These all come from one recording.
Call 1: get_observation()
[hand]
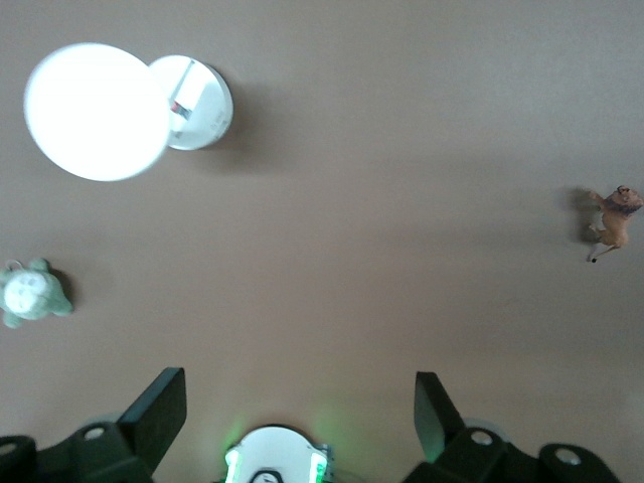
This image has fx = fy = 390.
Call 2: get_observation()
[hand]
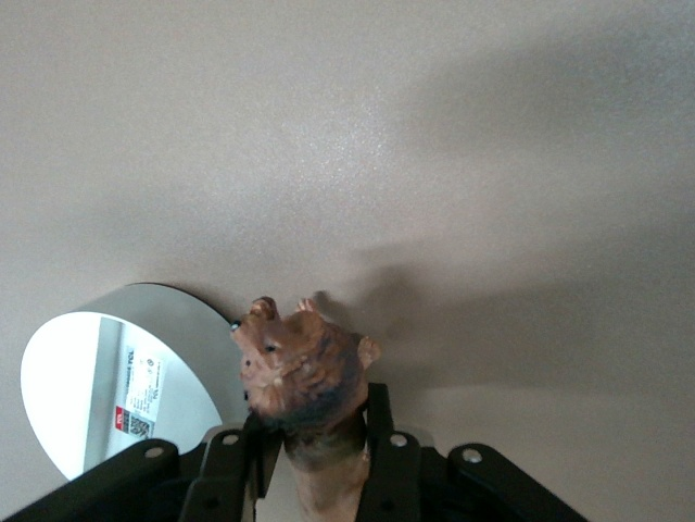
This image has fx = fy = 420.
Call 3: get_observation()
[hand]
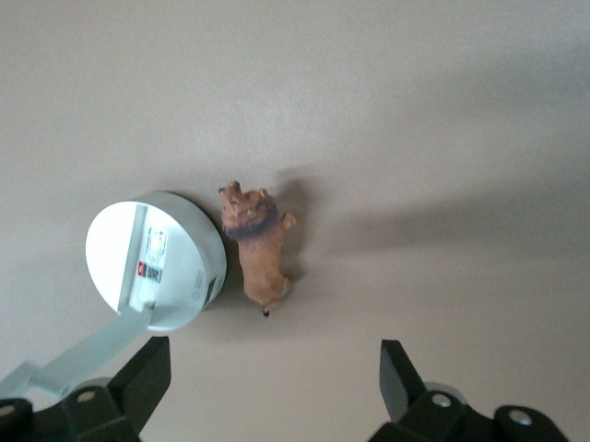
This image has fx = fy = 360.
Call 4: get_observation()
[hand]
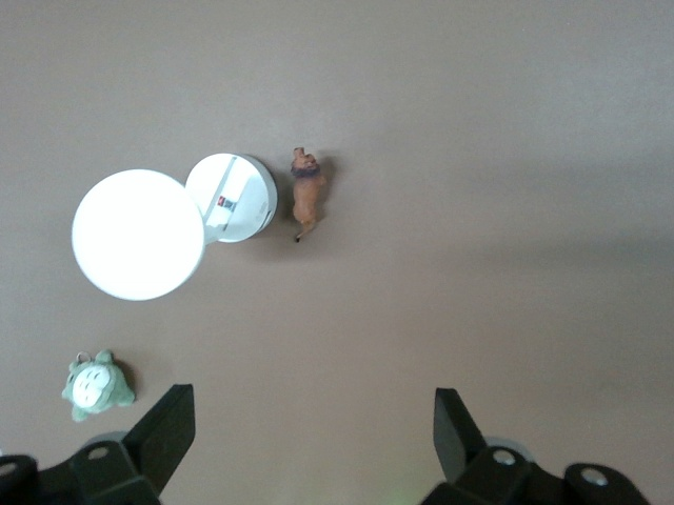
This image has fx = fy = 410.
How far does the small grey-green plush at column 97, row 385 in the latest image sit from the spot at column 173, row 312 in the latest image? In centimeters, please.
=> 16.1 centimeters
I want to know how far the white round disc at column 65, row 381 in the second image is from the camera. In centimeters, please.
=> 19.9 centimeters
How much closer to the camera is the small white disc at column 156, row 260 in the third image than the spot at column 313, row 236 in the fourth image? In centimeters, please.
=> 26.6 centimeters
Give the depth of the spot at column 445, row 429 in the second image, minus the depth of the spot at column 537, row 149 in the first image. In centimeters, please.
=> -36.0 centimeters
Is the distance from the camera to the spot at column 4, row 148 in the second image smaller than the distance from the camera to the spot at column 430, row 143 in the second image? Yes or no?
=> no
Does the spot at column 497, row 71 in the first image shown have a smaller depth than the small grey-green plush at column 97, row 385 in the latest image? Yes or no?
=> yes
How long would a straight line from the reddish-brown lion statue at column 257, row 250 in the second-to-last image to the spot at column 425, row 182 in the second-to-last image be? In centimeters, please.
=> 12.7 centimeters
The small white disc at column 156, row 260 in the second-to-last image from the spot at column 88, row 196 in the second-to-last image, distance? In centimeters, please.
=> 10.1 centimeters
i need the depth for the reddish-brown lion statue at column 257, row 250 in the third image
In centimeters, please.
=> 23.7 centimeters
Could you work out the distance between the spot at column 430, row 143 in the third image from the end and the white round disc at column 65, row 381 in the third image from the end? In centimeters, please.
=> 19.8 centimeters
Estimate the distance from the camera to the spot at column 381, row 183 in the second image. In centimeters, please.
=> 16.6 centimeters
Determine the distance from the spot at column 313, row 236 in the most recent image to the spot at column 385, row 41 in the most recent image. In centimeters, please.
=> 26.3 centimeters
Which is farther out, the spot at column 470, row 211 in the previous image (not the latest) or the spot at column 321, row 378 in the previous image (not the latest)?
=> the spot at column 321, row 378 in the previous image (not the latest)
